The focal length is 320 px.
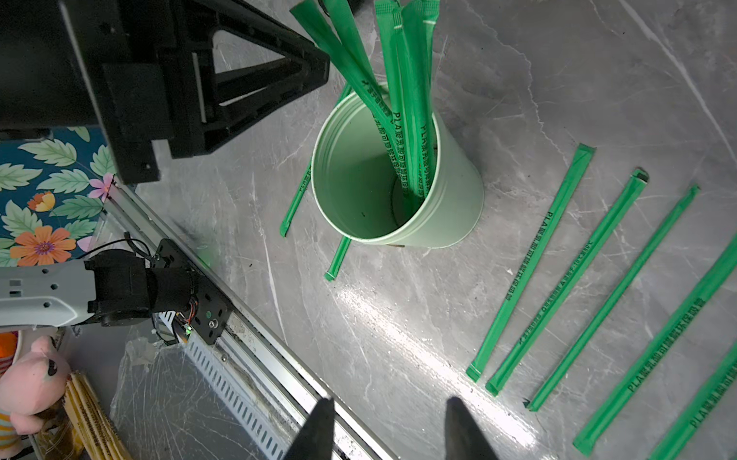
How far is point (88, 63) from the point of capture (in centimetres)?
10.6

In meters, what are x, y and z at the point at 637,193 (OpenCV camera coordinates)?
(0.234, -0.030, 0.276)

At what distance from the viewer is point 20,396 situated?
0.624 metres

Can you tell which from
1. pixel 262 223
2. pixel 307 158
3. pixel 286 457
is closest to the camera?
pixel 286 457

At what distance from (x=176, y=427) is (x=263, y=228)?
342 mm

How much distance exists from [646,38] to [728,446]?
31.8 cm

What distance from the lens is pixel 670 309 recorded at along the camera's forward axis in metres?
0.259

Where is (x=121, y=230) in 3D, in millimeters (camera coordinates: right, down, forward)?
(-490, 1, 662)

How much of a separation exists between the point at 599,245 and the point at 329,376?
324 mm

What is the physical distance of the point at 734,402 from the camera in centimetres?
23.7

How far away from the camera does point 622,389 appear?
0.269 metres

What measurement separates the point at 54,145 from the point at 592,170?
0.827 m

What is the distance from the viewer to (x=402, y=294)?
371 mm

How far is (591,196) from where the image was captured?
29.2 centimetres

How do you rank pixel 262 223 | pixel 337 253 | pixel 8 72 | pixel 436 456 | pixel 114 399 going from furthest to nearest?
pixel 114 399, pixel 262 223, pixel 337 253, pixel 436 456, pixel 8 72

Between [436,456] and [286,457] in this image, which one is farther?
[436,456]

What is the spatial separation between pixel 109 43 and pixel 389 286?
31.6 cm

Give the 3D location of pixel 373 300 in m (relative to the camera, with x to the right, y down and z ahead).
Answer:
(0.007, 0.079, 0.388)

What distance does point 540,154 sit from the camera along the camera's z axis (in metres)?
0.315

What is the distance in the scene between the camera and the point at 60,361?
67.1 centimetres

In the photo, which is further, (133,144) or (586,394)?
(586,394)

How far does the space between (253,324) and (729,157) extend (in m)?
0.537
